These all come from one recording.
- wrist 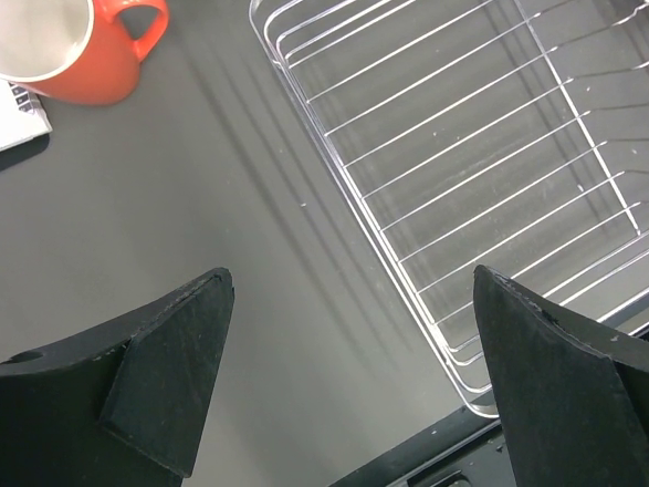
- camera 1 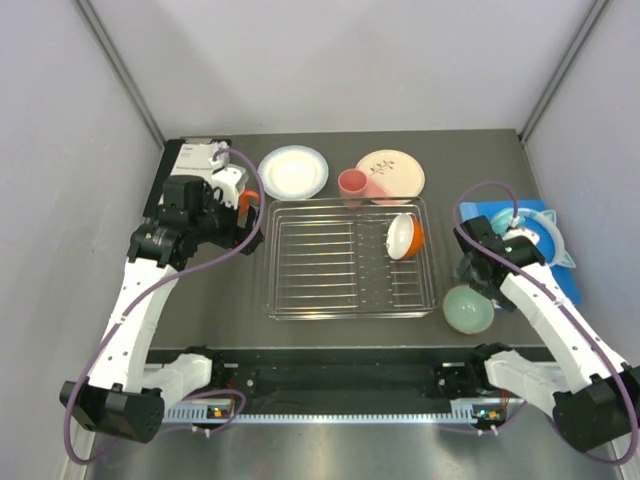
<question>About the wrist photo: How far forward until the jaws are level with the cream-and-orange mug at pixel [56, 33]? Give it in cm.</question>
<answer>Roughly 23.9 cm</answer>
